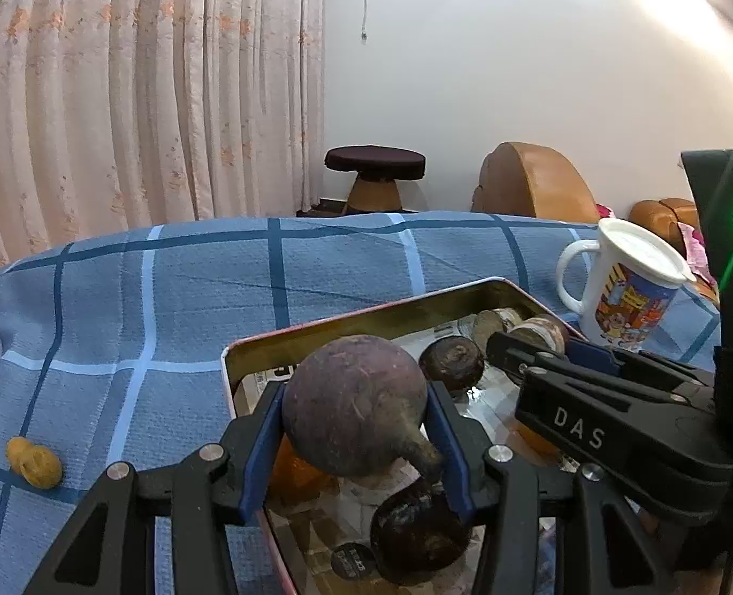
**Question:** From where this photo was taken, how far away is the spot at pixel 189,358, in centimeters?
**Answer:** 20.4 cm.

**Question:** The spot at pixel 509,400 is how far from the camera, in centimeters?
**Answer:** 19.3 cm.

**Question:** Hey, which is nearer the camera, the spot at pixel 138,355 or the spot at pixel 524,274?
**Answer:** The spot at pixel 138,355.

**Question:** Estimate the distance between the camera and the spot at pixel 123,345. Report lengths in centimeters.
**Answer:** 20.2 cm.

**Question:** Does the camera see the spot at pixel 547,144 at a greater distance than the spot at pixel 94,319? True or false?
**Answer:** True.

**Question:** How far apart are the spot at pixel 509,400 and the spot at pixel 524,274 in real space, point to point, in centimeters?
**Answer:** 13.3 cm.

